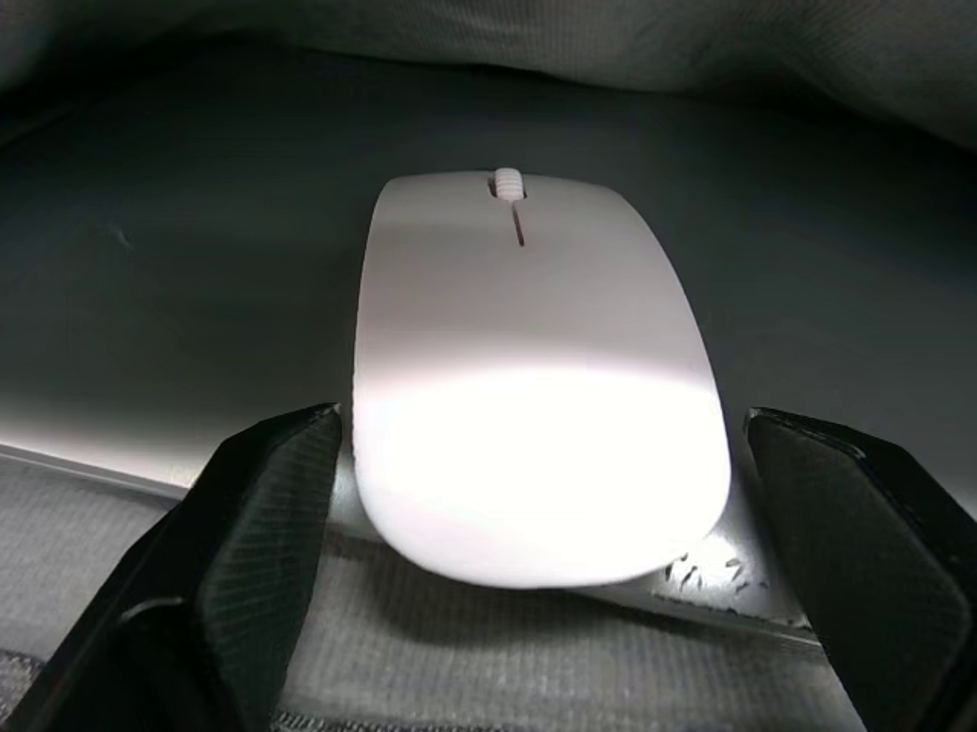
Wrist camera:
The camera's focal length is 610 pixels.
the mouse at <535, 410> depth: 8.7 cm
width of the mouse at <535, 410>: 5.5 cm
